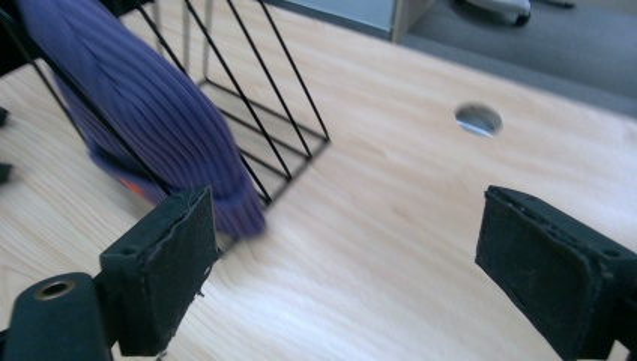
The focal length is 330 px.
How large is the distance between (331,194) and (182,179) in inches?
5.20

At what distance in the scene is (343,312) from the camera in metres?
0.243

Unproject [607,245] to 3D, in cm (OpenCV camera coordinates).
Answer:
(5.6, 1.3, 6.3)

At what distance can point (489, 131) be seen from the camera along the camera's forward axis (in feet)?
1.146

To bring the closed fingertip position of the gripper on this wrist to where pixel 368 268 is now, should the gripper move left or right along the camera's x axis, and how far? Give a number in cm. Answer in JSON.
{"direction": "right", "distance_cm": 3.2}

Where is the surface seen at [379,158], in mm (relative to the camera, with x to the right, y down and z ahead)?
(62, -21, 328)

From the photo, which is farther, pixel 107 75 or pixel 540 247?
pixel 107 75

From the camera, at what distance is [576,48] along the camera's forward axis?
1.439 meters

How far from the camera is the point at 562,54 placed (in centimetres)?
141.8

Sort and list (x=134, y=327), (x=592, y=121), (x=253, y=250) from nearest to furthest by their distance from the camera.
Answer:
(x=134, y=327)
(x=253, y=250)
(x=592, y=121)

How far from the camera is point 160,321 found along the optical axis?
0.217 ft

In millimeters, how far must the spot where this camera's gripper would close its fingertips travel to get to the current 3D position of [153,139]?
140

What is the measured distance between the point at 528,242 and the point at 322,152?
26.7 centimetres

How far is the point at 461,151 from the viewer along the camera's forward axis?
33.1 centimetres

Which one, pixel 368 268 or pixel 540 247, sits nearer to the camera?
pixel 540 247

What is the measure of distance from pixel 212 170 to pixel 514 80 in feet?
4.803

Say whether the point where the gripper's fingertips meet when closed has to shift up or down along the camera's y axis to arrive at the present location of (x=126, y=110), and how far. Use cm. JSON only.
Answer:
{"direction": "up", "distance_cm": 4.5}

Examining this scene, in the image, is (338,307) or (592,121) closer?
(338,307)

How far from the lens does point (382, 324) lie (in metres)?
0.237

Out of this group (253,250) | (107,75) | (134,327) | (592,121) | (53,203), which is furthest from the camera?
(592,121)

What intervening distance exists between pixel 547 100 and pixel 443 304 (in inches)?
11.15

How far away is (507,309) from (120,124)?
290 mm

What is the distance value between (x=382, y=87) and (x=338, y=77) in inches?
2.22

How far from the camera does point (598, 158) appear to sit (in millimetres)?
321

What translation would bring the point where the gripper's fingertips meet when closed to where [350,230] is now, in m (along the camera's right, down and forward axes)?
(0.019, 0.037, 0.169)

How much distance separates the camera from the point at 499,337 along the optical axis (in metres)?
0.230

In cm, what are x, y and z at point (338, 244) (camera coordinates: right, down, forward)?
(1.7, 5.4, 27.4)
